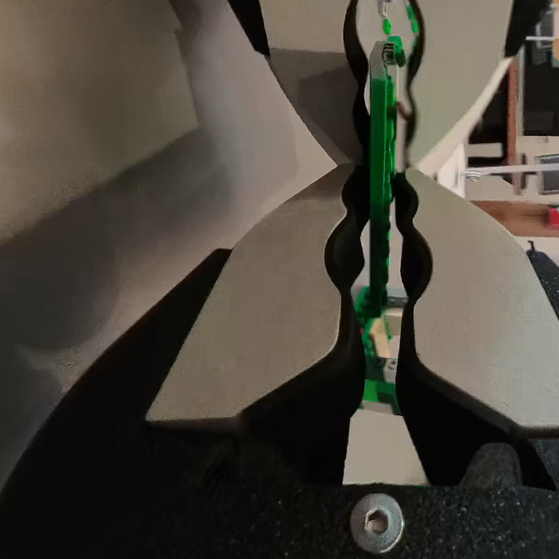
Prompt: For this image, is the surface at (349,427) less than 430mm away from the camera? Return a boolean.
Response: True

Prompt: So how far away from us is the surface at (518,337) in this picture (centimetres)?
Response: ~7cm

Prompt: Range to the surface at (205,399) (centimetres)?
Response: ~7cm

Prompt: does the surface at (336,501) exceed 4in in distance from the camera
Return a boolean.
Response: False

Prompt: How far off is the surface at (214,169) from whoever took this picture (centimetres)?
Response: ~16cm

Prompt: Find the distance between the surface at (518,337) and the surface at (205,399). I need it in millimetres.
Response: ~50mm

